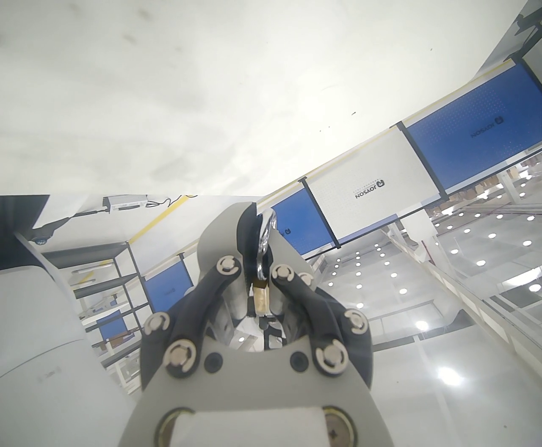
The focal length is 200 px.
Point column 95, row 41 sits 10.8 cm from the camera.
As far as I can tell, point column 374, row 224 is 277.5 cm from the camera.
From where the picture was taken, point column 424, row 92 is about 38.4 cm away.
